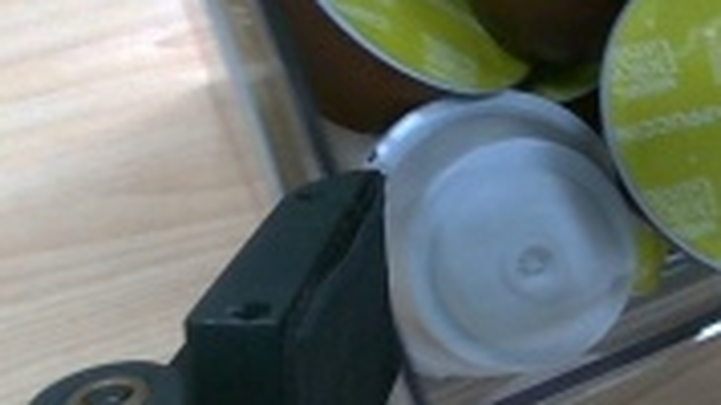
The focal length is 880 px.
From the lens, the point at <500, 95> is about 154 mm away.
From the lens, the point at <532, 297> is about 131 mm away.
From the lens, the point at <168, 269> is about 233 mm away.
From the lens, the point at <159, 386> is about 78 mm away.
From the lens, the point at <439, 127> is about 148 mm away.
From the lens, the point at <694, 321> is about 119 mm away.
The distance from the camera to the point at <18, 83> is 285 mm.
